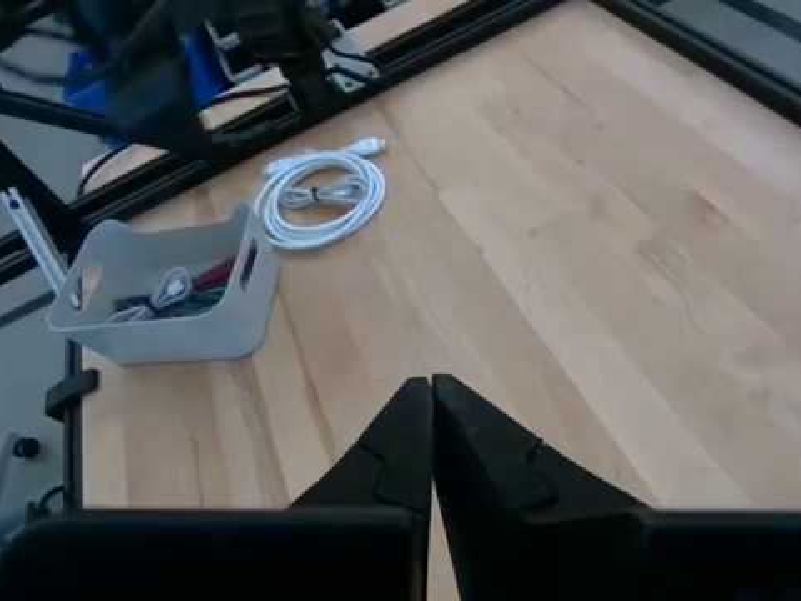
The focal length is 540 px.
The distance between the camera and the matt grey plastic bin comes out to 47.9 cm.
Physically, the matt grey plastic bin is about 21.6 cm in length.
